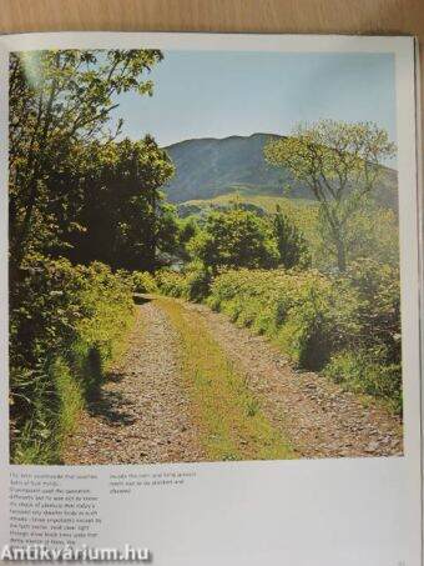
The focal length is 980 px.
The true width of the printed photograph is 20 centimeters.
